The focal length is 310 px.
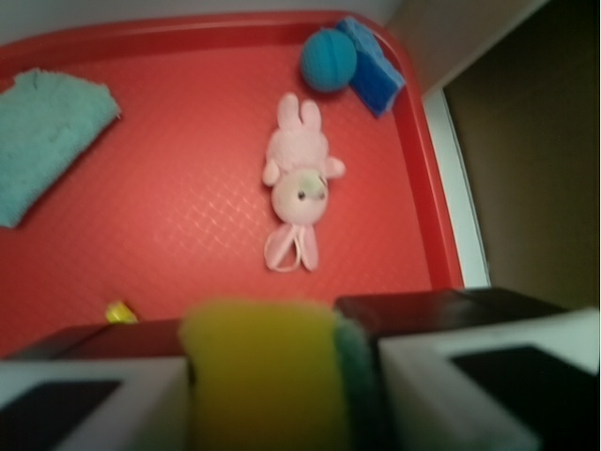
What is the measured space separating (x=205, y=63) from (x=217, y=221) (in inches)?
5.07

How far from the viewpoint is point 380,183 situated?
0.258m

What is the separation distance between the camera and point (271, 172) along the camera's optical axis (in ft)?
0.730

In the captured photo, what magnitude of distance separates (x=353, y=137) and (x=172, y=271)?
0.587ft

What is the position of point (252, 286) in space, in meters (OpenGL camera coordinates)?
(-0.025, -0.042, -0.231)

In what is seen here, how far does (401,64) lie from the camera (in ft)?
0.820

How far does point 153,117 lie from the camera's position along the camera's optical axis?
0.762ft

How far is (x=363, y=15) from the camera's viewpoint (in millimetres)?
257

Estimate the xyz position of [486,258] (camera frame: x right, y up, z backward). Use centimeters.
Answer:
(17.8, -2.6, -26.6)

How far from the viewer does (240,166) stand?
0.786ft

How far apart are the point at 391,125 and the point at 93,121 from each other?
0.779 ft

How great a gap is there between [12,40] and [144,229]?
0.188 m

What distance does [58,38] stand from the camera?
218 millimetres

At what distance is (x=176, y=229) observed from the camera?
0.743 ft
